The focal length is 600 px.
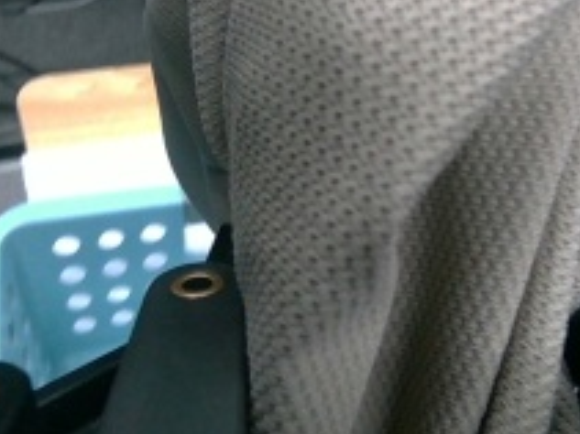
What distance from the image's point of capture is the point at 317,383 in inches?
2.53

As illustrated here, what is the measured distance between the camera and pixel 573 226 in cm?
6.6

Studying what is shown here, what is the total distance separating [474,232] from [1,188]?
125.5 cm

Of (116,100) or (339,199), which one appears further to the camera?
(116,100)

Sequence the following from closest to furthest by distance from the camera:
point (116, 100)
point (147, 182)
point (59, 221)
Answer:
1. point (59, 221)
2. point (147, 182)
3. point (116, 100)

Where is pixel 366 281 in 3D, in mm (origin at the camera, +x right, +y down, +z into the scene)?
(8, 7, 60)

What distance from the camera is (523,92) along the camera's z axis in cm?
5.8

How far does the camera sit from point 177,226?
8.96 inches

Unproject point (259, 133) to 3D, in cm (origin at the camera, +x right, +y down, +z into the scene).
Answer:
(-0.3, -0.8, 6.0)

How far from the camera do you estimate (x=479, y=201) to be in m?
0.061

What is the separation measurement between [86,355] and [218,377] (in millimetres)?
217

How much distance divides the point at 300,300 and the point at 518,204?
25mm

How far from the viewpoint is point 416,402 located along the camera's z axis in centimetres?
7.1

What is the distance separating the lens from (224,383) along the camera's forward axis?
0.207 ft

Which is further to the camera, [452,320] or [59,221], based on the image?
[59,221]

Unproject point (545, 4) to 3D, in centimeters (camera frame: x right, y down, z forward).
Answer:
(2.3, -1.9, 5.1)

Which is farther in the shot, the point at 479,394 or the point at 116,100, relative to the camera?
the point at 116,100

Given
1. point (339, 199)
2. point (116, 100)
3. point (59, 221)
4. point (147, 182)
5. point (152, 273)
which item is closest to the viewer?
point (339, 199)

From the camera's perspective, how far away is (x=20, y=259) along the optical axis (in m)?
0.213

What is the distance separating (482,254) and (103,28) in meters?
1.724

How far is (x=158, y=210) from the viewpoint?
0.220 metres

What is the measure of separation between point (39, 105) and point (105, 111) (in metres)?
0.042

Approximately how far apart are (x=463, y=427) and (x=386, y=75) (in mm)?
43
